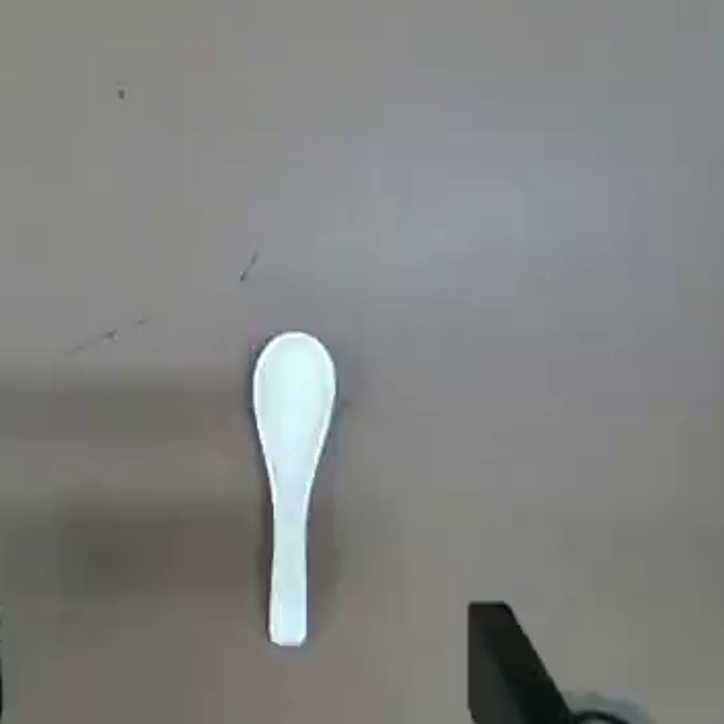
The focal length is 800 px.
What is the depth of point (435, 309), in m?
0.358
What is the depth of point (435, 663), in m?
0.361
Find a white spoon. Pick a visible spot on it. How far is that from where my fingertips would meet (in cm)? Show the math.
Where the fingertips would meet: pixel (240, 611), depth ≈ 15.6 cm
White spoon: pixel (293, 371), depth ≈ 34.1 cm
Ahead = object depth - fingertip depth = 34.1 - 15.6 = 18.5 cm
Right of the fingertips ≈ 1.2 cm
Down from the fingertips ≈ -3.8 cm
Straight-line distance = sqrt(ahead^2 + right^2 + down^2) = sqrt(18.5^2 + 1.2^2 + (-3.8)^2) = 18.9 cm
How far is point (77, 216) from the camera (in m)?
0.358
